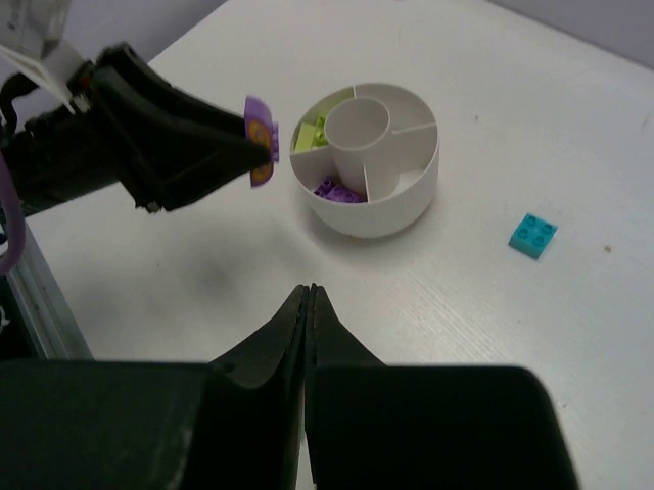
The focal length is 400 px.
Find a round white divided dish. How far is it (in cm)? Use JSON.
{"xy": [380, 152], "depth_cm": 36.9}
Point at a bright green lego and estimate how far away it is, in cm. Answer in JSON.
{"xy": [308, 130], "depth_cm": 40.9}
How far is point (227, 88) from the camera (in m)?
0.611
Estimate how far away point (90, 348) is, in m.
0.477
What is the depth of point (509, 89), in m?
0.488
